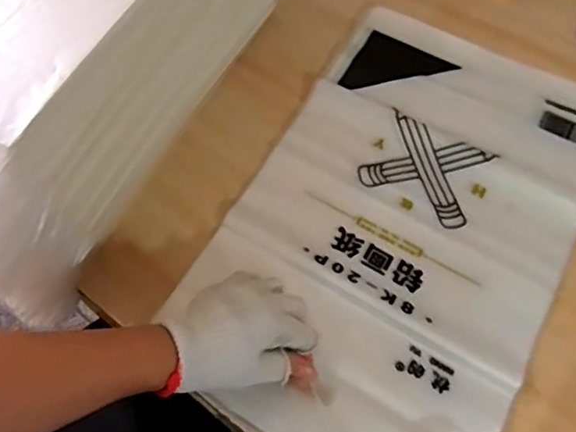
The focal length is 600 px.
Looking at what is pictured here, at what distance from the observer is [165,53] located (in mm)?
477

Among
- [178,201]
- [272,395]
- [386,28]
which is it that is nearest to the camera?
[272,395]

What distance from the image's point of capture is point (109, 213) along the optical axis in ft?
1.716

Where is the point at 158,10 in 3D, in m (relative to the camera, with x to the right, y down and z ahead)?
(-0.099, -0.156, 0.430)

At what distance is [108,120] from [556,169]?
0.440 m

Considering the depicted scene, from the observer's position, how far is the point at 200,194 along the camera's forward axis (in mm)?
584

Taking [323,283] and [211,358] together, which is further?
[323,283]

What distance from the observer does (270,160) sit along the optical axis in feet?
1.995

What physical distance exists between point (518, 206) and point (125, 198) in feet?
1.225

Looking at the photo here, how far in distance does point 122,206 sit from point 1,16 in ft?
0.688

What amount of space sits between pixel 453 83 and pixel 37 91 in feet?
1.485

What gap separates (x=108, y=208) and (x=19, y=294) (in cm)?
11.2

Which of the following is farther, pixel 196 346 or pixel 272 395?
pixel 272 395

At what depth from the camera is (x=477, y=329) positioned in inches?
21.53

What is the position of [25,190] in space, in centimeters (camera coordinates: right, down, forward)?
(-17.3, -1.6, 37.7)

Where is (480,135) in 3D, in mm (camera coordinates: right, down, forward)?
(192, -84, 629)

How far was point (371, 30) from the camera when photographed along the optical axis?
0.684 meters

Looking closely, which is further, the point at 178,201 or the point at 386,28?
the point at 386,28

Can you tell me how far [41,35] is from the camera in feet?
1.247

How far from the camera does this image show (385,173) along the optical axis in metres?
0.611

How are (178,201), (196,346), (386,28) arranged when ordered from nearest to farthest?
(196,346), (178,201), (386,28)

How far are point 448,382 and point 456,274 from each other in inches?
3.77

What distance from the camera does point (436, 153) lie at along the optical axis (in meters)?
0.620
